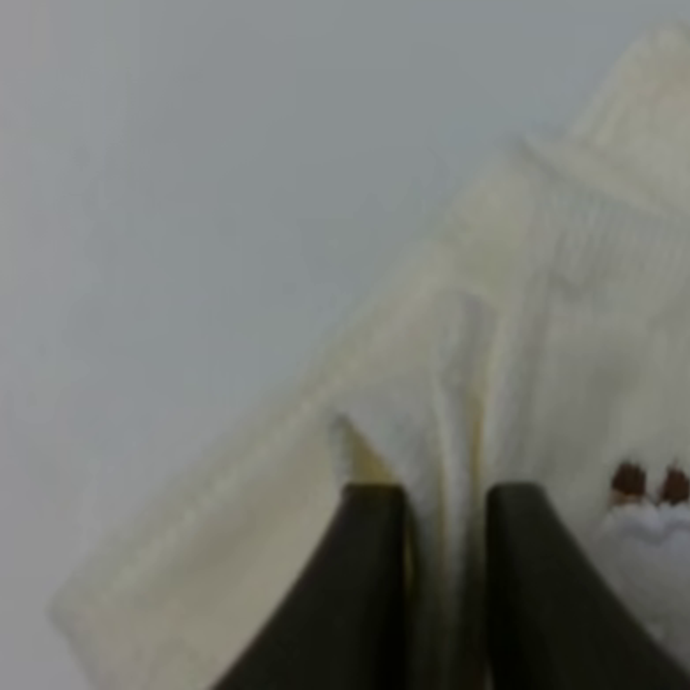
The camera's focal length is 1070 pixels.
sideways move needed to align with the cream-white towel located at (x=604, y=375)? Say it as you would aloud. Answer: Twenty-eight millimetres to the right.
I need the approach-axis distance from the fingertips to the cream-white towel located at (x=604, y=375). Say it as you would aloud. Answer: Forty-seven millimetres.
